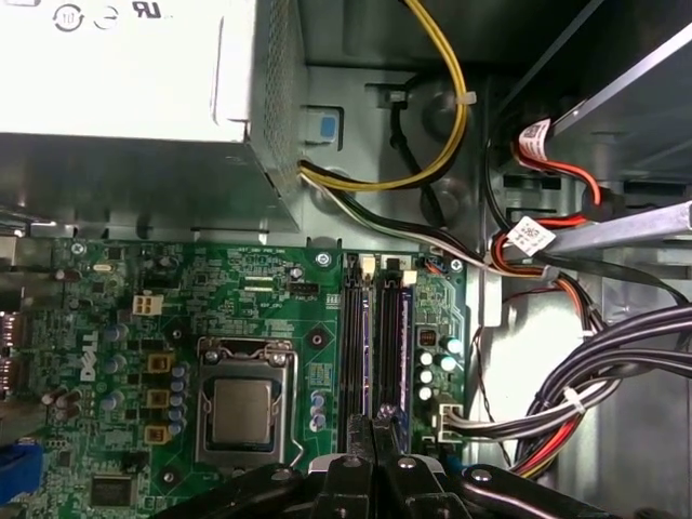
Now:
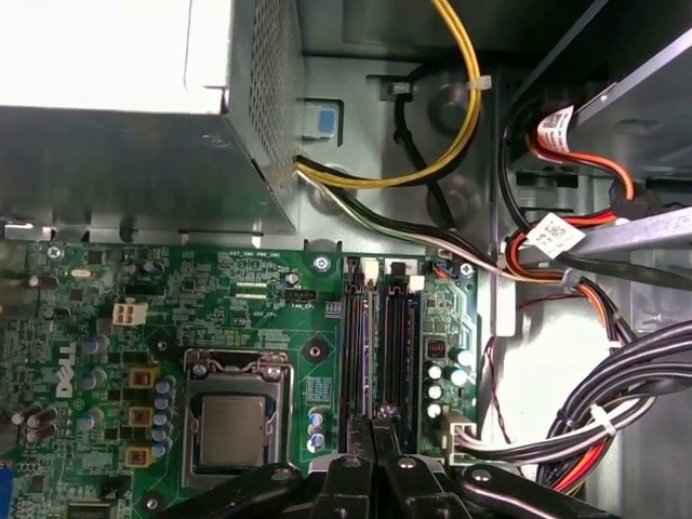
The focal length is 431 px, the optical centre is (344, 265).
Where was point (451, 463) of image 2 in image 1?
[440, 440]
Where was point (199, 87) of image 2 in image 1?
[225, 120]
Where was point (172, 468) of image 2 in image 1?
[187, 445]
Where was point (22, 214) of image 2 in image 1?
[47, 213]
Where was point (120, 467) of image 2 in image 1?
[139, 444]
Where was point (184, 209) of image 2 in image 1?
[200, 210]
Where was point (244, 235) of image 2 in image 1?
[252, 232]
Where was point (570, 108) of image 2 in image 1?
[547, 121]
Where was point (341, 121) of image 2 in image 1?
[341, 127]
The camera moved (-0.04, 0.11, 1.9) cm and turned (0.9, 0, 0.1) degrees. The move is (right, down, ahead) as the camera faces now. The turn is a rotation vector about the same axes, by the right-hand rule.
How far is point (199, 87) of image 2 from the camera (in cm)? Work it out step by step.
Same point in image 1: (225, 120)
Lens distortion: small
With the camera's turn undone = (225, 120) rotated by (-0.9, 0, -0.1) degrees = (225, 128)
Shift in y = 128 - 87 = 41 px
Pixels from centre = 128 - 265 = -137 px
Depth = (focal length · move down - pixels from centre · move ahead) / shift = (431 · 0.11 - (-137) · 1.9) / 41 = (47.41 - (-260.3)) / 41 = 307.71 / 41 = 7.5 cm
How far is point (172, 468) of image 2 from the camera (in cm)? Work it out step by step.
Same point in image 1: (187, 445)
Lens distortion: small
With the camera's turn undone = (187, 445) rotated by (-0.9, 0, -0.1) degrees = (186, 453)
Shift in y = 453 - 468 = -15 px
Pixels from centre = 453 - 265 = 188 px
Depth = (focal length · move down - pixels from centre · move ahead) / shift = (431 · 0.11 - 188 · 1.9) / (-15) = (47.41 - 357.2) / (-15) = -309.79 / (-15) = 20.7 cm
